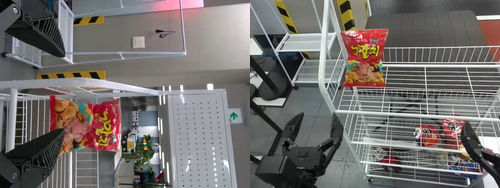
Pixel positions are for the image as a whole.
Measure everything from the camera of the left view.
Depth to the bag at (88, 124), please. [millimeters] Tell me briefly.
Seen from the camera, the bag at (88, 124) lies at a depth of 437 mm.
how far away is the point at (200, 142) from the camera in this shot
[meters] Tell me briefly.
Seen from the camera, the point at (200, 142) lies at a depth of 0.491 m.
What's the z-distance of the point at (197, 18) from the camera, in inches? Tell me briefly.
The distance between the lens and the point at (197, 18) is 61.7 in.
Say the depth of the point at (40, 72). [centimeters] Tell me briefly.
Relative to the camera, the point at (40, 72) sits at a depth of 172.6 cm.
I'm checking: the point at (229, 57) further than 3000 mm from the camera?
no
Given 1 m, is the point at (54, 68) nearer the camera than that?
no
